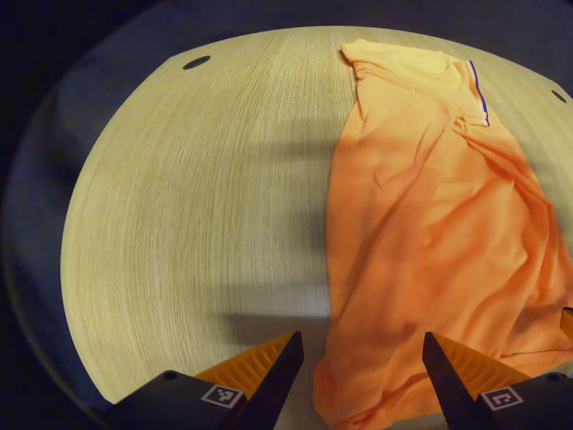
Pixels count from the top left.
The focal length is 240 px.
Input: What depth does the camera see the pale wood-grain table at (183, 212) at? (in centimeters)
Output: Depth: 20.2 cm.
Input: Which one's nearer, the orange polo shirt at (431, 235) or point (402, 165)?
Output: It looks like the orange polo shirt at (431, 235) is nearer.
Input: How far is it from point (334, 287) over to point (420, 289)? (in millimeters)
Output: I get 64 mm.
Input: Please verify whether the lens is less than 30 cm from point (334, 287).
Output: yes
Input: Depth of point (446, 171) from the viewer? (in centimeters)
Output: It's roughly 17.3 cm from the lens.
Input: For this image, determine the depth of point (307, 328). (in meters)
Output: That's 0.149 m.
